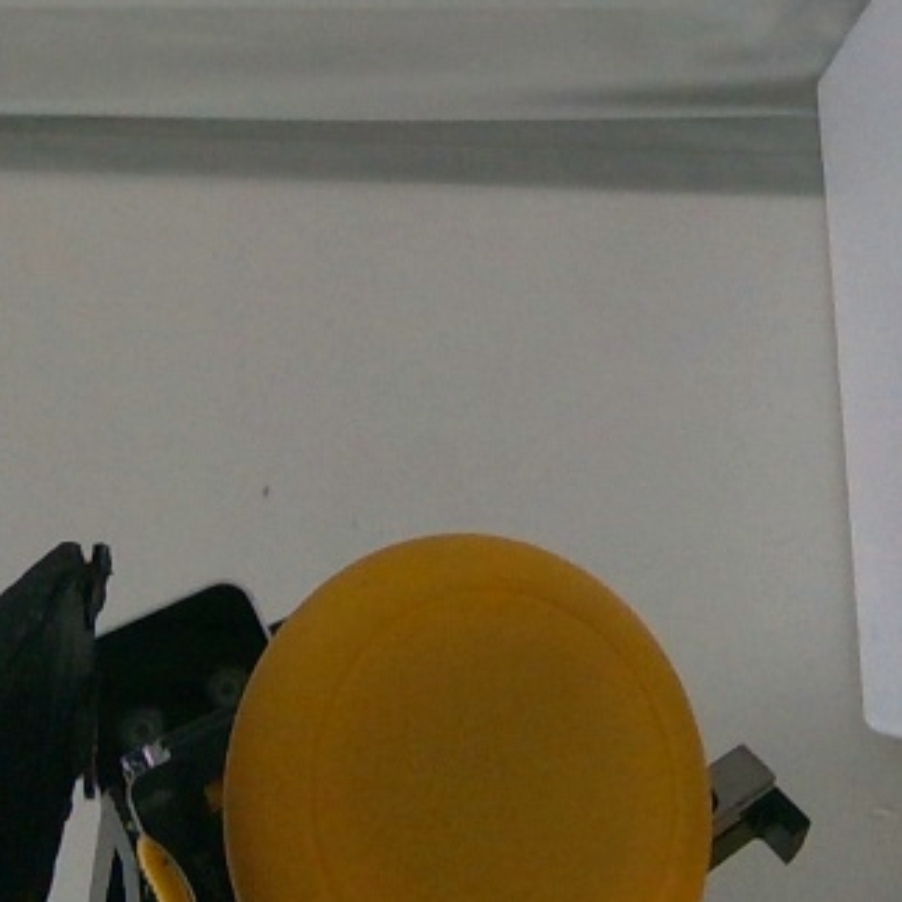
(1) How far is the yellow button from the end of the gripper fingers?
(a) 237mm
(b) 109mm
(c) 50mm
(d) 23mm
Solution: (d) 23mm
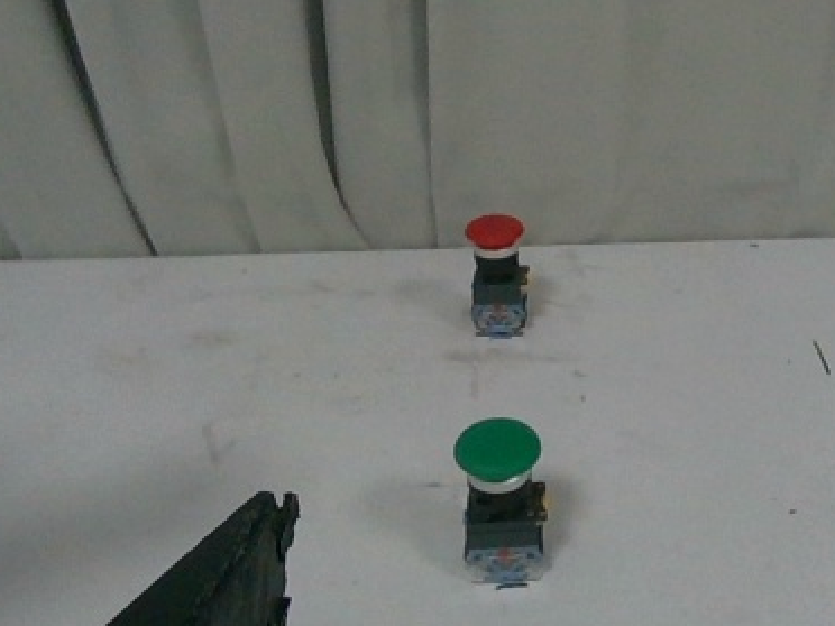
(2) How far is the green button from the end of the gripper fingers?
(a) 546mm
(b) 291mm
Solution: (b) 291mm
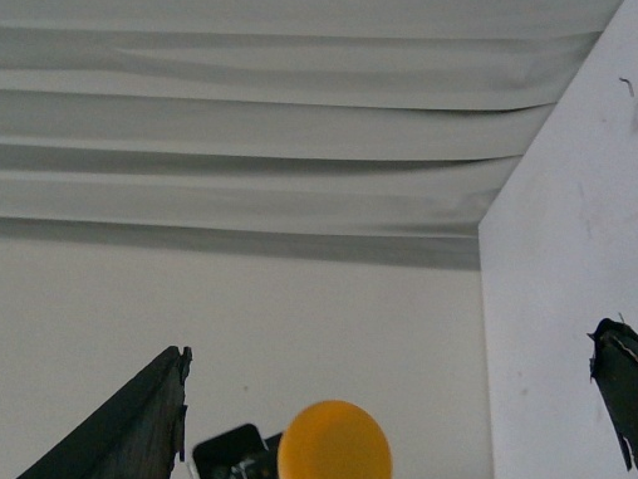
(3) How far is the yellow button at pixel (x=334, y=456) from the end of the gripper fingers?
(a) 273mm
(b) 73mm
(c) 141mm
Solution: (b) 73mm
